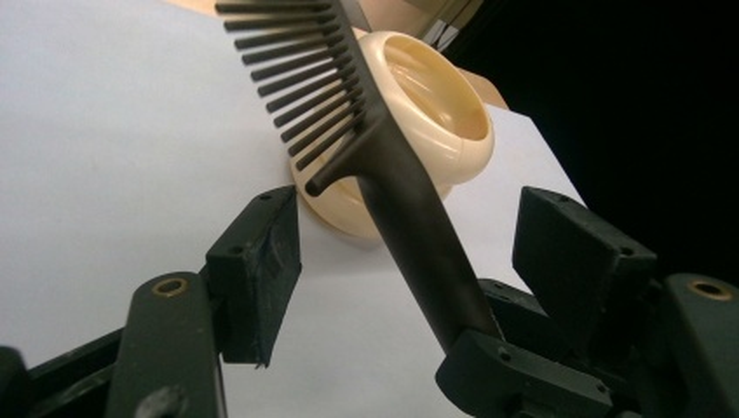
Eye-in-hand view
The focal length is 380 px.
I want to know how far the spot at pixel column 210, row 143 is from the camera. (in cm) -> Its depth is about 23.1 centimetres.
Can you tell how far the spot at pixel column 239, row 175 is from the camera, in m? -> Roughly 0.230 metres.
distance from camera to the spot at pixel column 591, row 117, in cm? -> Close to 116.7 centimetres.
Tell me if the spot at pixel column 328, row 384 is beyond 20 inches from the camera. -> No
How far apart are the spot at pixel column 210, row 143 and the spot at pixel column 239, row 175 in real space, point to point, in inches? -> I'd say 1.1 inches.
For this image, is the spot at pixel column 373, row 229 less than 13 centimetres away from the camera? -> No
